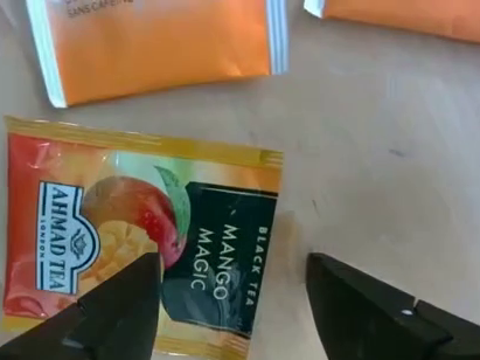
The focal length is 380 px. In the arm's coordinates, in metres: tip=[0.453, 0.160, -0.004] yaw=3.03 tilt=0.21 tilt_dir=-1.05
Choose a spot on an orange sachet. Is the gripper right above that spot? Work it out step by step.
Orange sachet: pixel (120, 47)
Spot straight below the gripper: (243, 274)
Offset right in the image ~ -0.033 m
Offset up in the image ~ 0.062 m
Image right, in the arm's axes = (cos(yaw), sin(yaw)) = (cos(3.03), sin(3.03)) = (-0.994, 0.111)
Image up, in the arm's axes = (-sin(yaw), cos(yaw)) = (-0.111, -0.994)
Move = offset right * image right + offset up * image up = -0.033 * (-0.994, 0.111) + 0.062 * (-0.111, -0.994) = (0.026, -0.065) m
Target = tip + move = (0.453, 0.160) + (0.026, -0.065) = (0.479, 0.095) m
Distance to move = sqrt(0.026**2 + (-0.065)**2) = 0.070 m
Lined up (within 0.02 m)? 0.070 >= 0.02, so no
